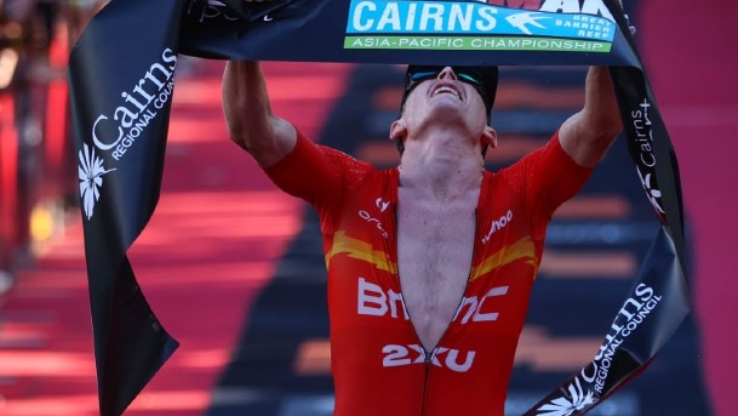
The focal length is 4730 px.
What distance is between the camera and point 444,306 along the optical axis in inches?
486

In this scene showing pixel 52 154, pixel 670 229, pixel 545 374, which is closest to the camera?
pixel 670 229

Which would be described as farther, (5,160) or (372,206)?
(5,160)

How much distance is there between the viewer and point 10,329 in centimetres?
2719

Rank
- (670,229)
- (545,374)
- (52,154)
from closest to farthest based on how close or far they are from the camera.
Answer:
(670,229)
(545,374)
(52,154)

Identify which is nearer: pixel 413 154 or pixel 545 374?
pixel 413 154

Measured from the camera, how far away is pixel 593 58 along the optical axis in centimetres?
1232

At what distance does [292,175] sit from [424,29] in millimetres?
540

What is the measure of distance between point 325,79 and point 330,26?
31.7 m

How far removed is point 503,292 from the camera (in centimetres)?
1236

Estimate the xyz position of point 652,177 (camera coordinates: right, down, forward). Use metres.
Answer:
(0.75, -0.08, 12.43)

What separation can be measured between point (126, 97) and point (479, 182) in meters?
0.97

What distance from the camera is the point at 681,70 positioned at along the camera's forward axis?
150 ft

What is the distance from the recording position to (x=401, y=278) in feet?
40.8

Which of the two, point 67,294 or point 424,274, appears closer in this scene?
point 424,274

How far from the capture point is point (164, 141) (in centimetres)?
1281

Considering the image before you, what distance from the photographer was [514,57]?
1248cm

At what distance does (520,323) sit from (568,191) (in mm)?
385

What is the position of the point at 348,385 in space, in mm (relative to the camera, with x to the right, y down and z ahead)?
(-53, 458, 12258)

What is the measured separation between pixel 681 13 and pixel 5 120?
25.2 m

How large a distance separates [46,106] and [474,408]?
61.6 ft

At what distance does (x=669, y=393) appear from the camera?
24209mm

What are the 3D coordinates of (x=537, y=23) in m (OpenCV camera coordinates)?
(0.45, -0.49, 12.51)
